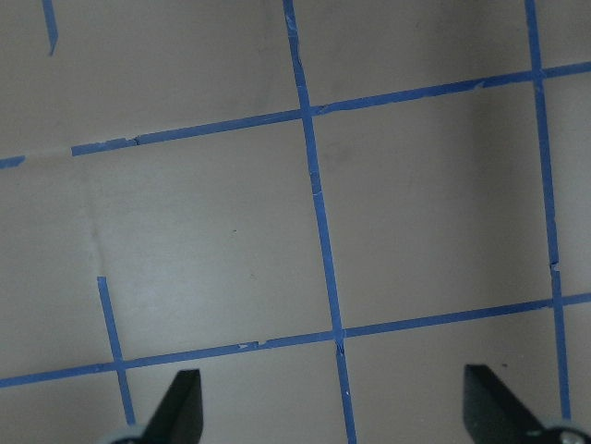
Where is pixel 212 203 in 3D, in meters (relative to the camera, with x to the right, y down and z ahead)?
(-0.090, -0.019, 0.456)

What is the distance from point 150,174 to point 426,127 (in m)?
0.292

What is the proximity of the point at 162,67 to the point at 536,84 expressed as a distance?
38.3 cm

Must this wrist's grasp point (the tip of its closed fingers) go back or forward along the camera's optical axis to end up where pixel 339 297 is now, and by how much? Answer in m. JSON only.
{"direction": "forward", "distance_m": 0.306}

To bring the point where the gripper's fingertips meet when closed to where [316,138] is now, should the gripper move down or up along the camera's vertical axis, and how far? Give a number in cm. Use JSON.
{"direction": "up", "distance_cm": 14.5}

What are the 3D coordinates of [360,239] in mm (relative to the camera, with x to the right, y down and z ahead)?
(67, 18, 458)

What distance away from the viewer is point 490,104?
43.8 centimetres

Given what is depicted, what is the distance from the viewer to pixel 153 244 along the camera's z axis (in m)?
0.462

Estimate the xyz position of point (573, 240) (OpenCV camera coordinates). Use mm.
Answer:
(293, 20, 454)

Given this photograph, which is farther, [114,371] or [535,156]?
[114,371]

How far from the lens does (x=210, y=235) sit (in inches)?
18.12

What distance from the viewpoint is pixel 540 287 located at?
0.460m

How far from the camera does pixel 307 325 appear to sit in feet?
1.543

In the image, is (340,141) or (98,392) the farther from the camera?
(98,392)

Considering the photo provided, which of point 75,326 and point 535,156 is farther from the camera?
point 75,326

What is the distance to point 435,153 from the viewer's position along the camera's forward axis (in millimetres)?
446

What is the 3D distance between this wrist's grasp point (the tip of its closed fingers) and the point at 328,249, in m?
0.302

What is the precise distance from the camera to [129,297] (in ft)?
1.540

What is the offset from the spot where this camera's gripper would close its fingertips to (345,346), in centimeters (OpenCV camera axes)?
(4.1, 7.9, 31.2)

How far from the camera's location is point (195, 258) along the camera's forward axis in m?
0.464

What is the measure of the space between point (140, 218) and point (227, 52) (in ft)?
0.642

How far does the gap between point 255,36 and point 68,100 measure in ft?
0.671

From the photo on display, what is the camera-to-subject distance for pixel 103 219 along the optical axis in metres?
0.460

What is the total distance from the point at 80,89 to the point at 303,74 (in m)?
0.231

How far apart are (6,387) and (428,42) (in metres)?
0.594
